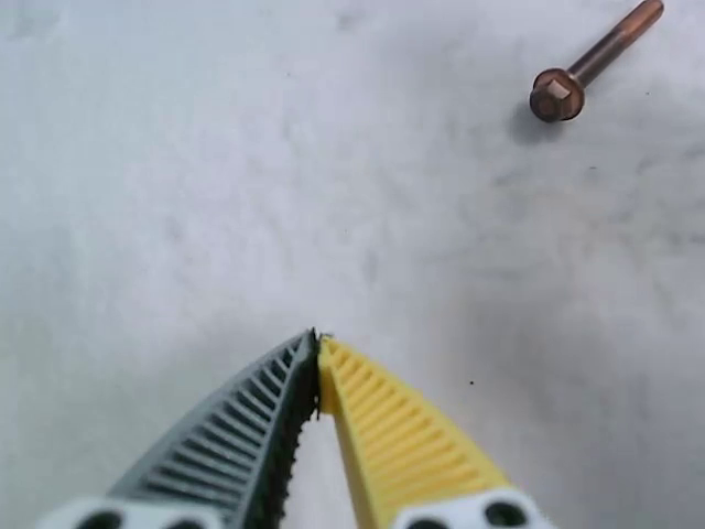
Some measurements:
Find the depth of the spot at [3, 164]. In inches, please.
8.0 inches

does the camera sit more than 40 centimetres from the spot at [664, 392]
No

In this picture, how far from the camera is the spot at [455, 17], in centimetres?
21.0 centimetres

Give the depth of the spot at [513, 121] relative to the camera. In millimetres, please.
189 millimetres

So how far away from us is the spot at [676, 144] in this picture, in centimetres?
17.9 centimetres

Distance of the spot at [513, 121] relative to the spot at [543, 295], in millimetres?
69 millimetres

